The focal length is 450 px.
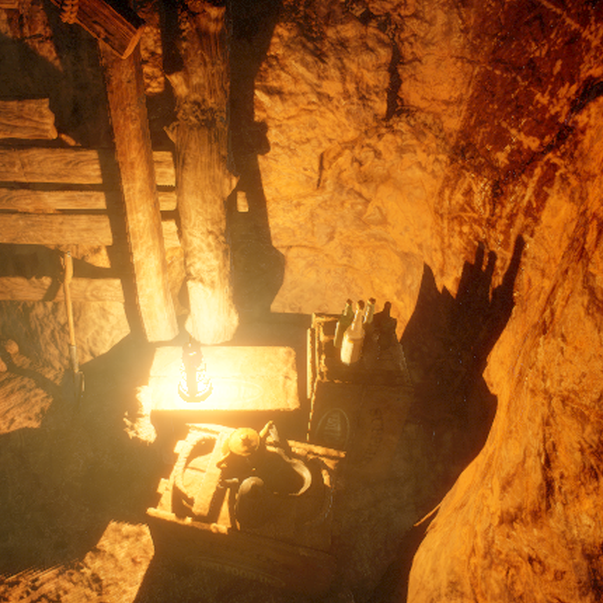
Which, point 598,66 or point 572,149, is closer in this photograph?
point 598,66

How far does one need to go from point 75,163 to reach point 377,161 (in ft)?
6.88

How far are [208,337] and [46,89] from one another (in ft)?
6.64

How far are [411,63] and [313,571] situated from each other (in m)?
3.08

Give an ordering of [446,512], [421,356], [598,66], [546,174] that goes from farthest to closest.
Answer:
[421,356] > [446,512] > [546,174] > [598,66]

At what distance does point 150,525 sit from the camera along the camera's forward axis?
2.58 metres

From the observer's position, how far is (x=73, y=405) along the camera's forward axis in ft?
11.8

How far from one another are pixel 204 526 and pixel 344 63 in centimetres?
292

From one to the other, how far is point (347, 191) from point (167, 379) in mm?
1965

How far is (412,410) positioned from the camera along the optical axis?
372cm

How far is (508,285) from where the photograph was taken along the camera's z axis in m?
2.45

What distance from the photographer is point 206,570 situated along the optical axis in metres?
2.82

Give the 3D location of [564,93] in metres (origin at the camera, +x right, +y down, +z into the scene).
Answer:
(1.10, -0.89, 1.94)

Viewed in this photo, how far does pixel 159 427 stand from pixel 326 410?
115 cm

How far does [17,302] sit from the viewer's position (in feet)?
12.4

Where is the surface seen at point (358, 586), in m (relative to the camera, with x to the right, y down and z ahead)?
(0.33, 1.71, 2.82)

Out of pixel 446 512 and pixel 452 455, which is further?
pixel 452 455

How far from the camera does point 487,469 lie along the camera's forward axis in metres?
2.19

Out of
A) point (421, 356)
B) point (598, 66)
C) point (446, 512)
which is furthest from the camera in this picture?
point (421, 356)

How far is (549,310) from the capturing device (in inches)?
66.6

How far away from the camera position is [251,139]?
312 centimetres

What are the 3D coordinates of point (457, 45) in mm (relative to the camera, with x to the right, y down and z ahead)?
(892, -1482, 2591)

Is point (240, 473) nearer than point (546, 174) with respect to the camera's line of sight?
No
